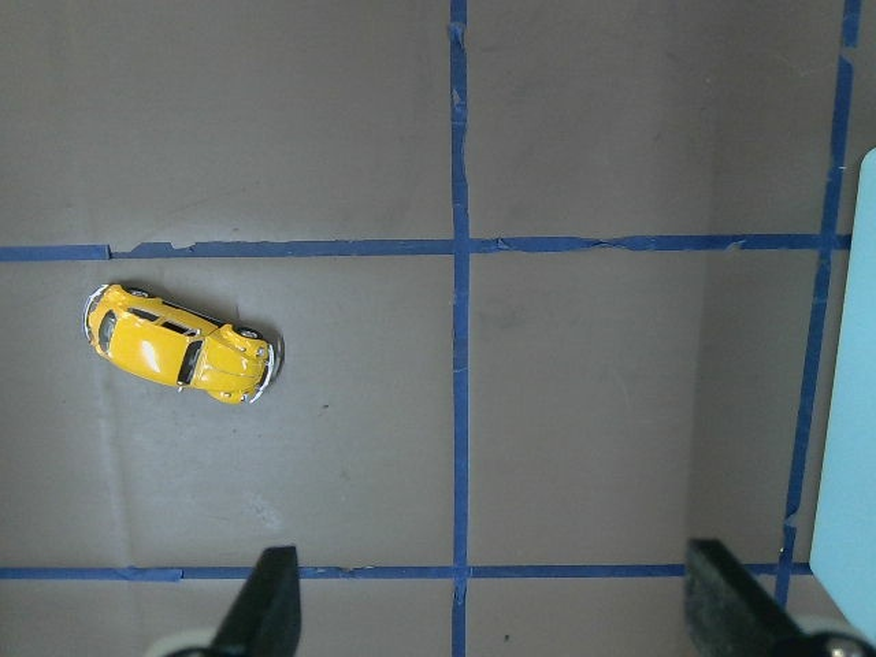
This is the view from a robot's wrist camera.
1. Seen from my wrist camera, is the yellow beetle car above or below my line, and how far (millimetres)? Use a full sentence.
Seen from the wrist camera, the yellow beetle car sits off the gripper axis vertically, at 23 mm up.
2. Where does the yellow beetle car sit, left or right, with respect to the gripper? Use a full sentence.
For alignment with the yellow beetle car, the direction of travel is left.
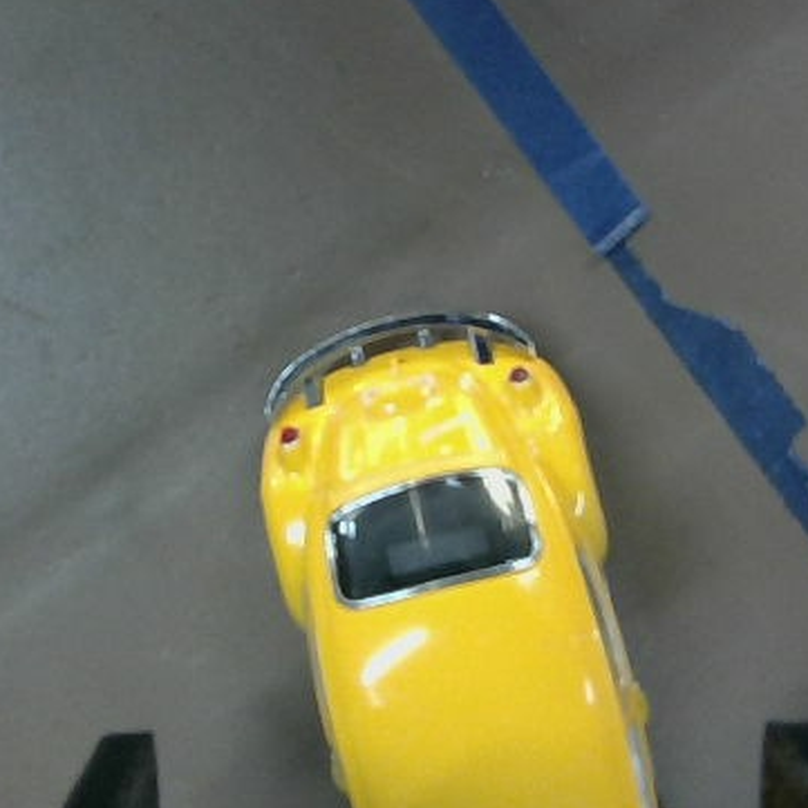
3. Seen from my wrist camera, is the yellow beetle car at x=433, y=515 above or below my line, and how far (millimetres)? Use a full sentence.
Seen from the wrist camera, the yellow beetle car sits off the gripper axis vertically, at 42 mm up.
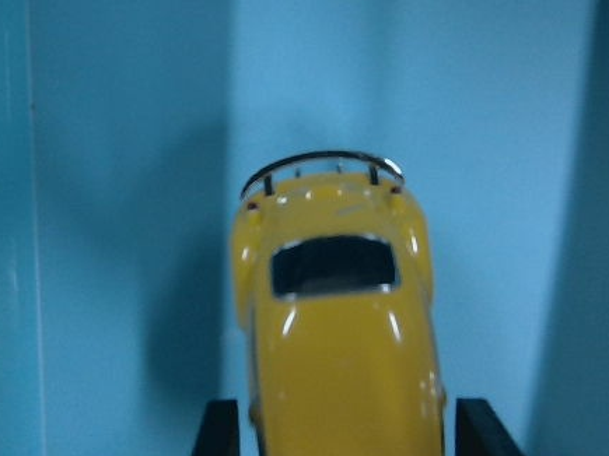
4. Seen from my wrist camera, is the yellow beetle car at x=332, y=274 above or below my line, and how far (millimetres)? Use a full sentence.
Seen from the wrist camera, the yellow beetle car sits off the gripper axis vertically, at 46 mm up.
